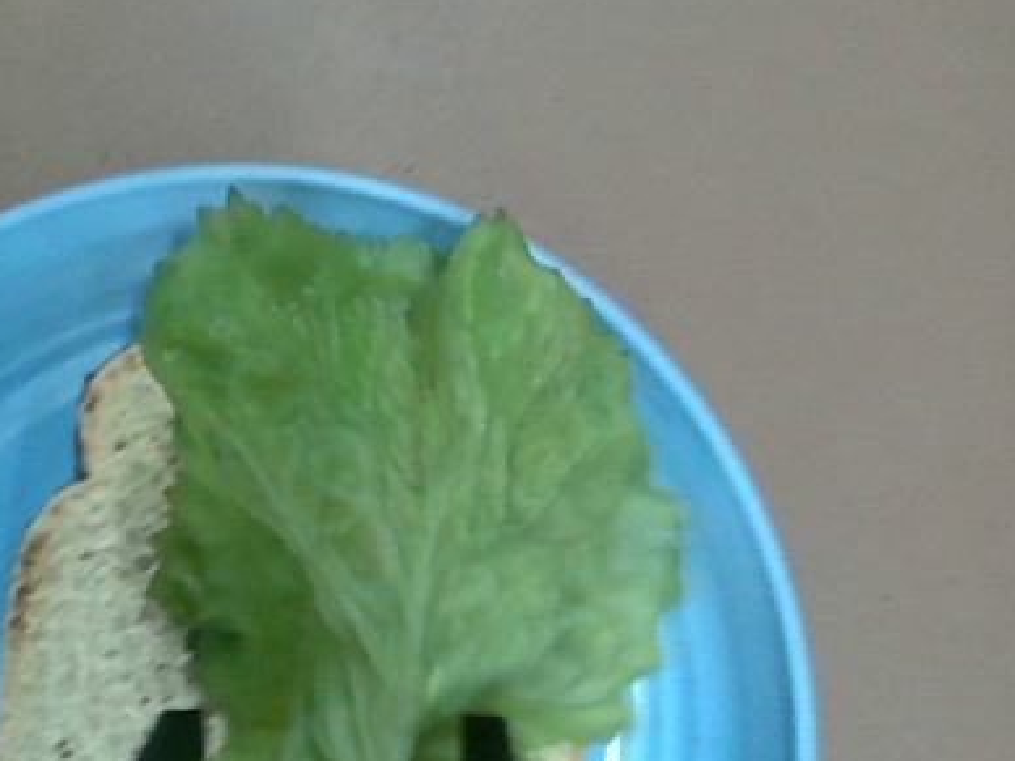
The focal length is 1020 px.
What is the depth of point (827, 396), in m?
0.228
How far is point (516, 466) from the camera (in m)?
0.153
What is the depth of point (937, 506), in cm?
22.8
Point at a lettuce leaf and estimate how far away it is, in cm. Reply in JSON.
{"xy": [401, 534], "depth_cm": 14.3}
